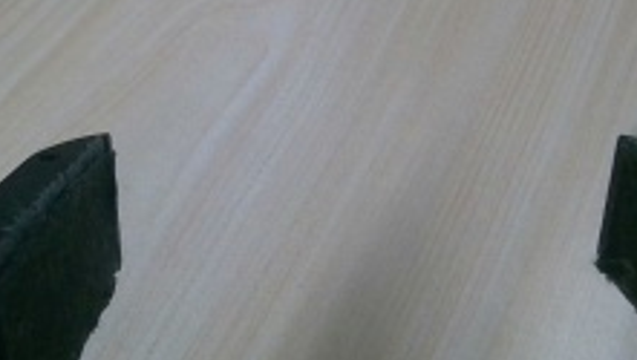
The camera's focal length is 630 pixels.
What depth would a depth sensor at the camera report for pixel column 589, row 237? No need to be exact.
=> It's roughly 17cm from the lens.
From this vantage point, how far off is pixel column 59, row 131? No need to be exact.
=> Depth: 18cm.
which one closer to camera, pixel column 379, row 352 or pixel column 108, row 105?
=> Looks like pixel column 379, row 352.
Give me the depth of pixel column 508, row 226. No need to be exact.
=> 17cm or so.
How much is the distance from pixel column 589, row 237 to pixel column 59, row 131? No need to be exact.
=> Around 15cm.
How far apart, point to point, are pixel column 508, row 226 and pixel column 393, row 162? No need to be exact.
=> Somewhere around 4cm.
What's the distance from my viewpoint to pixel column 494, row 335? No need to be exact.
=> Roughly 16cm from the viewpoint.
